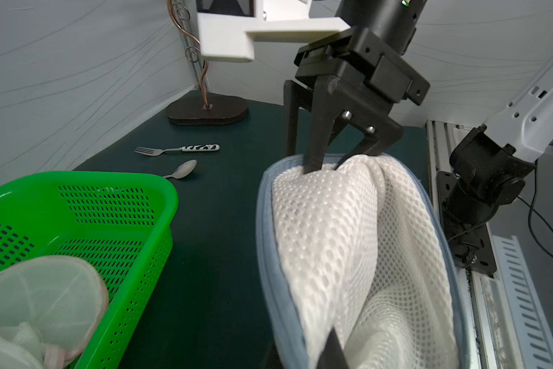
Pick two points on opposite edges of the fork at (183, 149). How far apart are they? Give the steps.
Real span ≈ 18.7 cm
Opposite edges: (135, 152), (219, 148)
Span in the image = √((219 - 135)² + (152 - 148)²) = 84 px
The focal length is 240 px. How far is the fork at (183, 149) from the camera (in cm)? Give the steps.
Distance = focal length × real span / span in the image = 240 × 18.7 / 84 = 53.4 cm
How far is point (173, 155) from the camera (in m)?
0.530
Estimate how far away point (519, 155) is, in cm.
29.2
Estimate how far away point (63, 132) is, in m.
0.491
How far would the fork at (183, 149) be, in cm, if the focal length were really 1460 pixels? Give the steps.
Distance = focal length × real span / span in the image = 1460 × 18.7 / 84 = 325.0 cm
